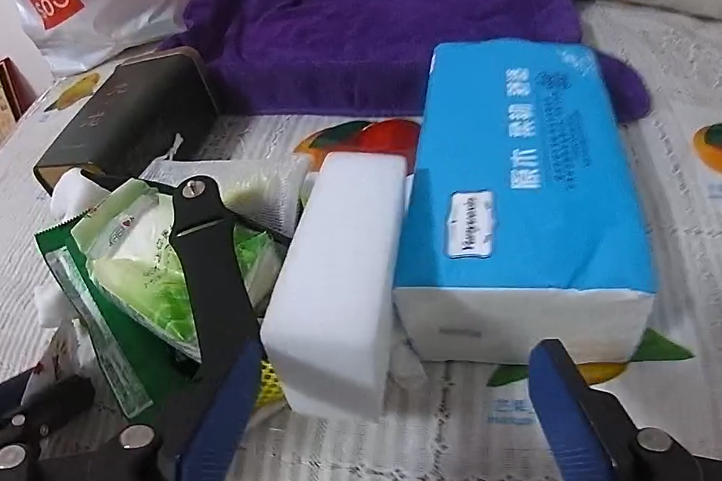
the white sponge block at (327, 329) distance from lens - 11.5 cm.
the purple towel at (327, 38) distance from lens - 37.6 cm.
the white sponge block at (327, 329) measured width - 3.1 cm.
